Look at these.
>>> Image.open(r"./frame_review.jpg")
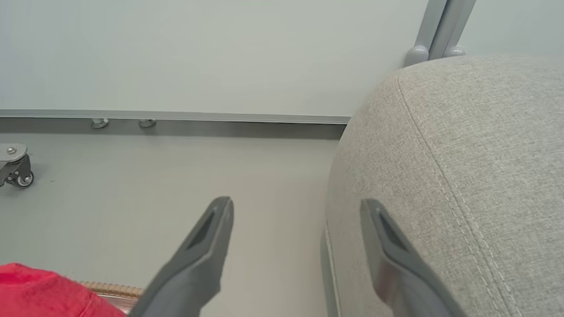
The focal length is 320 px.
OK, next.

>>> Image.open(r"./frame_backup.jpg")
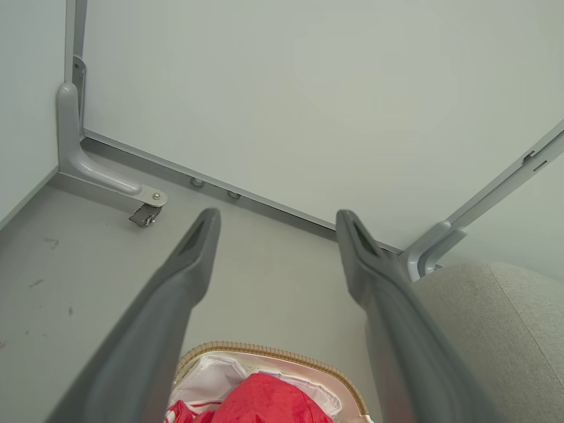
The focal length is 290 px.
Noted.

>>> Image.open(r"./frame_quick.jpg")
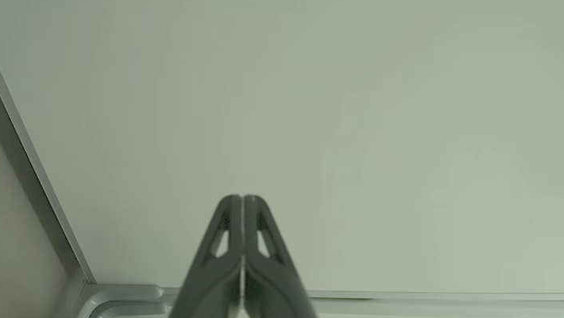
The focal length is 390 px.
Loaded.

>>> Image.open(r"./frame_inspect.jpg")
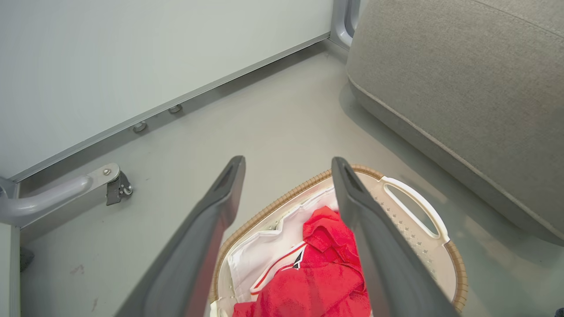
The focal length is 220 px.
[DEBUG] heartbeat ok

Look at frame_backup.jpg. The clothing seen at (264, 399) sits 36.0 cm from the camera.
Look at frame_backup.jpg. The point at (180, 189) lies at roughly 74.8 cm from the camera.
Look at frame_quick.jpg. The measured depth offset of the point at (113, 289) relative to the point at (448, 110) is 23.8 cm.
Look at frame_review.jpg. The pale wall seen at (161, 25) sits 55.9 cm from the camera.
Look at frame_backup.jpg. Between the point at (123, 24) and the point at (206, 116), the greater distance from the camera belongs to the point at (206, 116).
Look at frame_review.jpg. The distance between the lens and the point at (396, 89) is 31.6 cm.
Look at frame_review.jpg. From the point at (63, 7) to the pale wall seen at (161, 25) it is 15.9 cm.
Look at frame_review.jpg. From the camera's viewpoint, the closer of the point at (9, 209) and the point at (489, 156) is the point at (489, 156).
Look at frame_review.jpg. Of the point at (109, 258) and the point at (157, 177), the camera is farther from the point at (157, 177).
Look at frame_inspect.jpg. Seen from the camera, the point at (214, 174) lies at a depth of 51.6 cm.
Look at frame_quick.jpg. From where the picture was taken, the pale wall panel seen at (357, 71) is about 57.6 cm away.
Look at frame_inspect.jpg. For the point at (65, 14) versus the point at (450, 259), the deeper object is the point at (65, 14).
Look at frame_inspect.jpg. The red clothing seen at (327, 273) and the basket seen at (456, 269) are 16.3 cm apart.
